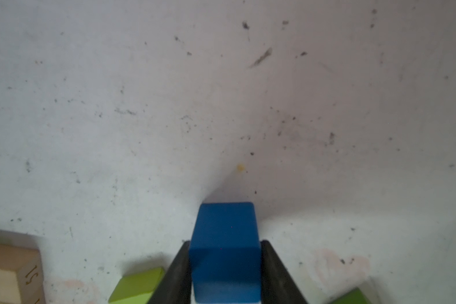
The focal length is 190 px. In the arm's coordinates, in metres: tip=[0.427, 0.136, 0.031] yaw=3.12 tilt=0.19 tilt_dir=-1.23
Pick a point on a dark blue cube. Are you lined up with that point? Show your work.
Dark blue cube: at (225, 245)
Spot straight below the gripper: (223, 252)
Offset right in the picture ~ 0.002 m
Offset up in the picture ~ 0.015 m
Picture right, in the arm's axes = (cos(yaw), sin(yaw)) = (cos(3.12), sin(3.12)) = (-1.000, 0.022)
Picture up, in the arm's axes = (-sin(yaw), cos(yaw)) = (-0.022, -1.000)
Move = offset right * picture right + offset up * picture up = 0.002 * (-1.000, 0.022) + 0.015 * (-0.022, -1.000) = (-0.002, -0.015) m
New position = tip + move = (0.427, 0.136) + (-0.002, -0.015) = (0.425, 0.121) m
Distance to move = sqrt((-0.002)**2 + (-0.015)**2) = 0.015 m
Lined up (within 0.02 m)? 0.015 < 0.02, so yes
